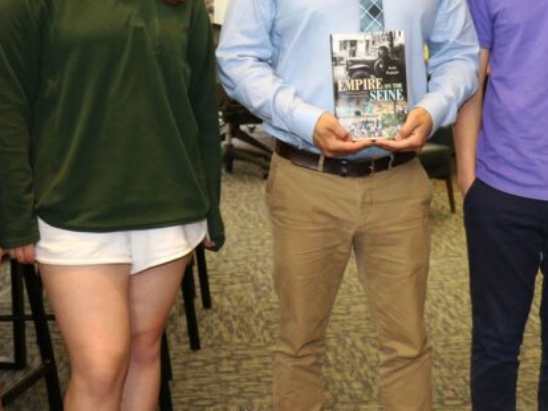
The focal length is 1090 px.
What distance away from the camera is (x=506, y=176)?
2508mm

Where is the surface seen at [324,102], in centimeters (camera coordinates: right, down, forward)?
(11, -22, 234)

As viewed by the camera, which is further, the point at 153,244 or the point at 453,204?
the point at 453,204

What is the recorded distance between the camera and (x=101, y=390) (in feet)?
7.40

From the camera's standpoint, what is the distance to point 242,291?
15.9 ft

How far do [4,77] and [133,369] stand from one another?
712mm

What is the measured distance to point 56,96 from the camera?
84.0 inches

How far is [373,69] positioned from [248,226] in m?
4.01

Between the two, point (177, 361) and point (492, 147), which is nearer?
point (492, 147)

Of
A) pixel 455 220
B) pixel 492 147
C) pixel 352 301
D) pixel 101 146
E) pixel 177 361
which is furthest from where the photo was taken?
pixel 455 220

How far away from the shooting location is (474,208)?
8.44 ft

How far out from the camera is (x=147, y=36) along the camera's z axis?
7.00 ft

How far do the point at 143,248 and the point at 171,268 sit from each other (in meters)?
0.09

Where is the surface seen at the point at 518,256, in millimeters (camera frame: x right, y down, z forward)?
(577, 120, 2559)

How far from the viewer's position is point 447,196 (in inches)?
273

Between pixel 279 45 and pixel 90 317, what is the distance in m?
0.73

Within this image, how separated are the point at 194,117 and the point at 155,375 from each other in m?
0.58

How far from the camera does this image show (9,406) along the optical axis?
3.38 m

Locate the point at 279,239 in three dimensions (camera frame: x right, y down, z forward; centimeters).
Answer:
(1, 8, 249)

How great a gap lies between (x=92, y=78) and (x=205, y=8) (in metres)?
0.33

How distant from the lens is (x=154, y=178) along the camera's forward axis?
219 centimetres

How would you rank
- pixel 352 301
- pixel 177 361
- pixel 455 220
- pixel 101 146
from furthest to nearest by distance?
pixel 455 220 > pixel 352 301 > pixel 177 361 > pixel 101 146

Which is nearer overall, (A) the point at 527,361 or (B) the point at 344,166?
(B) the point at 344,166
